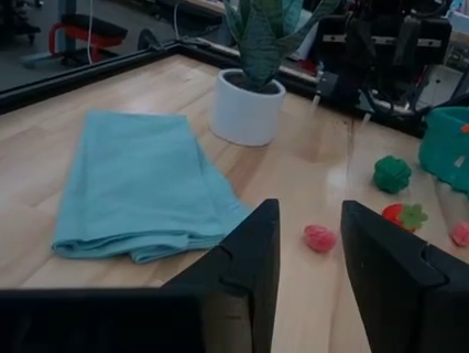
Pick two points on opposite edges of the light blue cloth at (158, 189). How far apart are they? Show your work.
Actual span ≈ 15.0 cm
Edge pixels: (67, 183), (234, 194)
Span in pixels = √((234 − 67)² + (194 − 183)²) = 167 px
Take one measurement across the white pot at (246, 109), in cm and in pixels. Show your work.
Actual span ≈ 8.6 cm
Edge pixels: (215, 101), (278, 115)
Span in pixels = √((278 − 215)² + (115 − 101)²) = 65 px
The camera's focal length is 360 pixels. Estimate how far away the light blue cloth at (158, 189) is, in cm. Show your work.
Distance from the camera = focal length × actual span ÷ span in pixels = 360 × 15.0 ÷ 167 = 32.3 cm
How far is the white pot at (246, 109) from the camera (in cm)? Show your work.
Distance from the camera = focal length × actual span ÷ span in pixels = 360 × 8.6 ÷ 65 = 47.6 cm
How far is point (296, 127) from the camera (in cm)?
58.6
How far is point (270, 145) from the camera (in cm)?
50.6
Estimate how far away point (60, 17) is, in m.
2.744
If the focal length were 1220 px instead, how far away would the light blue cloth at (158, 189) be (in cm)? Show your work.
Distance from the camera = focal length × actual span ÷ span in pixels = 1220 × 15.0 ÷ 167 = 109.6 cm
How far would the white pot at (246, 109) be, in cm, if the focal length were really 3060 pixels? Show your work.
Distance from the camera = focal length × actual span ÷ span in pixels = 3060 × 8.6 ÷ 65 = 404.9 cm
